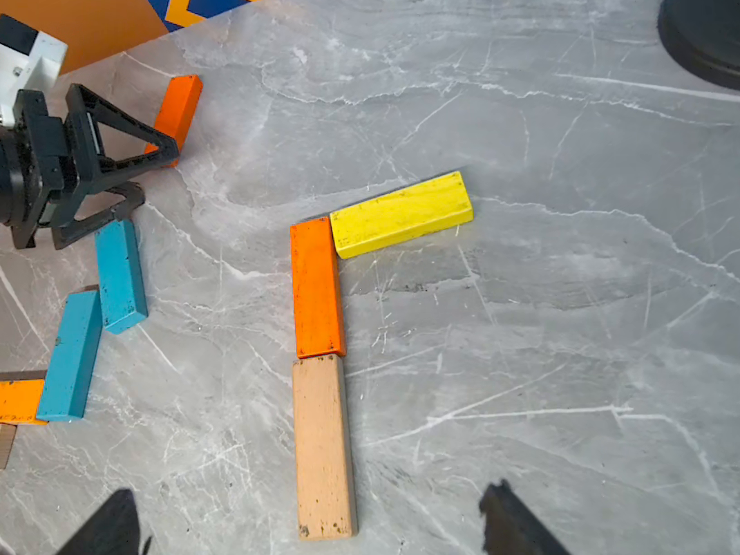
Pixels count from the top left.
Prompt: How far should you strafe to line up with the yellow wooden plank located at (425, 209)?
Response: Right by 71mm.

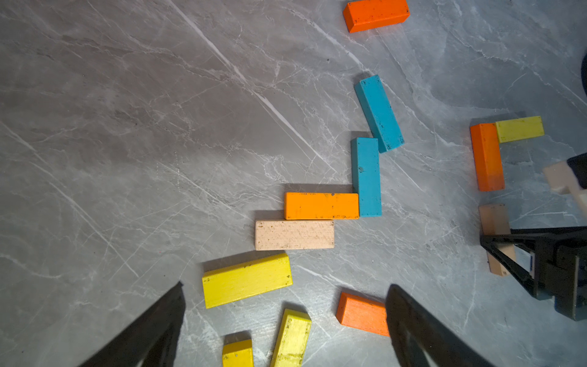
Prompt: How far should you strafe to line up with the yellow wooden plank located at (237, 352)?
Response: Left by 49mm.

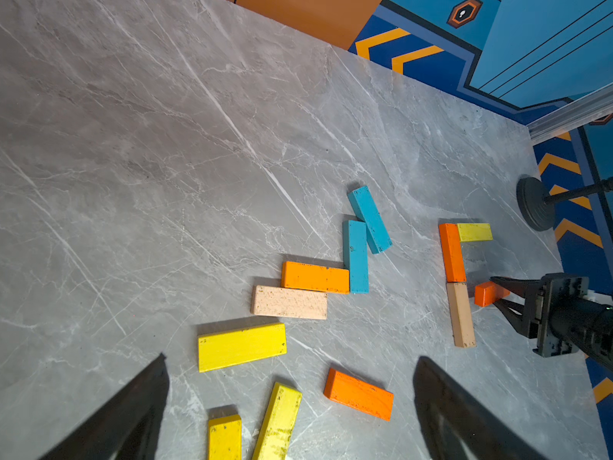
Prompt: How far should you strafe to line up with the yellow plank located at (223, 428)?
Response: Left by 64mm.

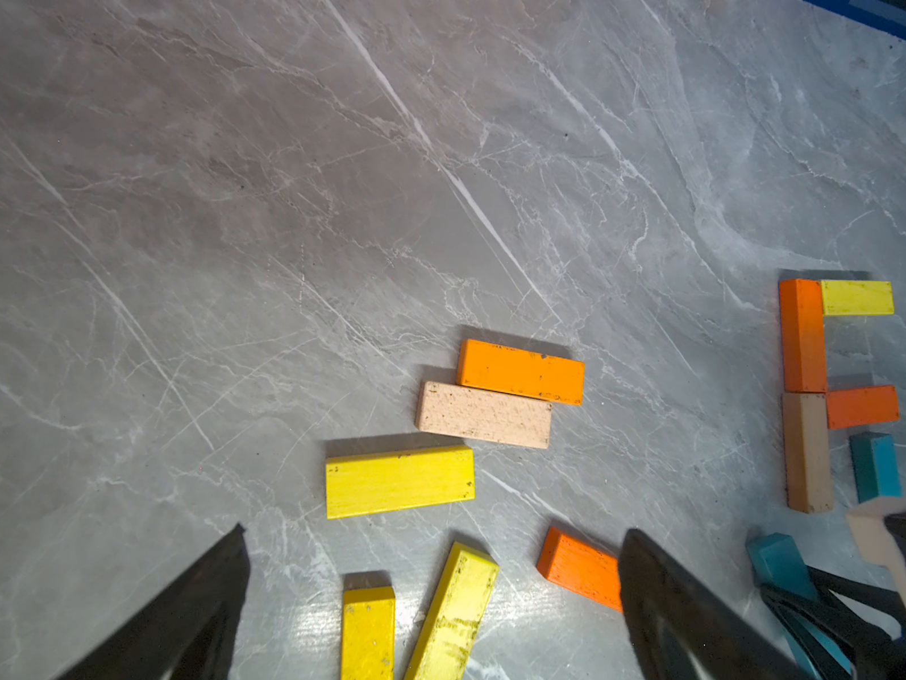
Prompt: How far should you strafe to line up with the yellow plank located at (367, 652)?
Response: Left by 39mm.

